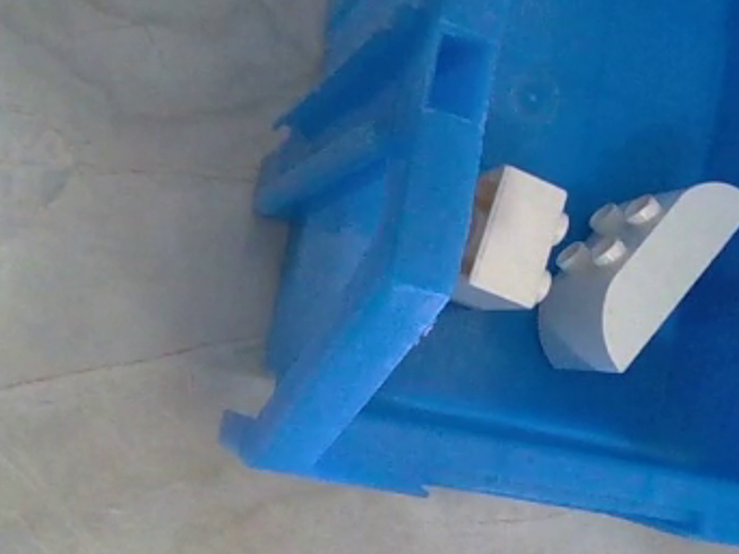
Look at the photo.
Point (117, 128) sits 21.4 centimetres from the camera.
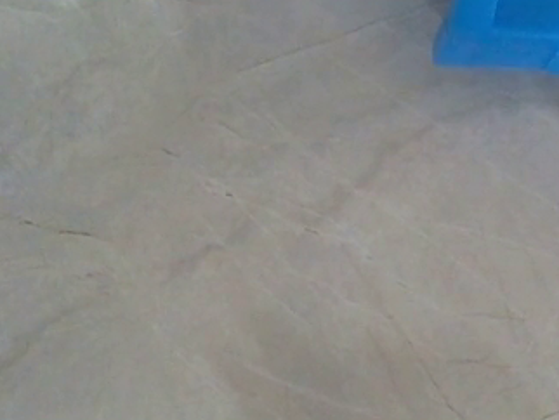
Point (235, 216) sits 25.3 centimetres from the camera.
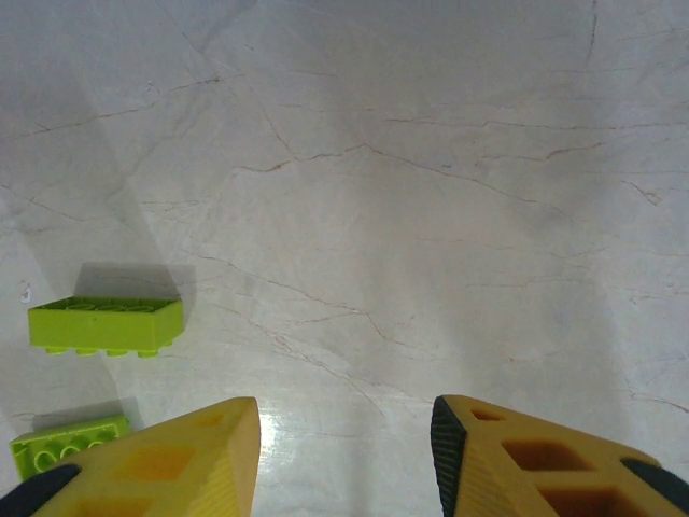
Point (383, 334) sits 22.2 centimetres from the camera.
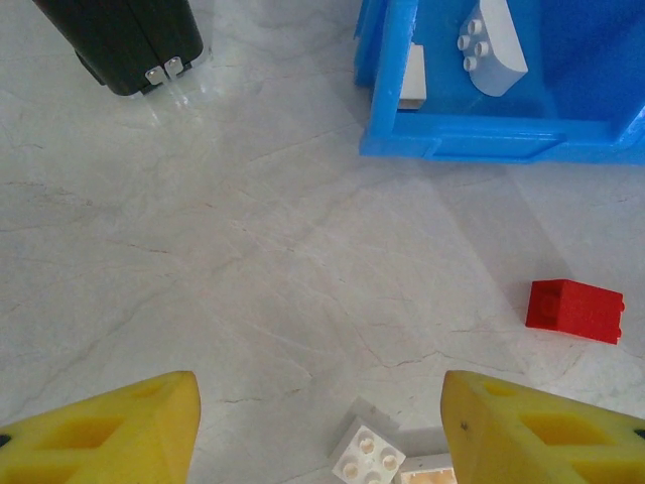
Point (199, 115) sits 26.6 centimetres from the camera.
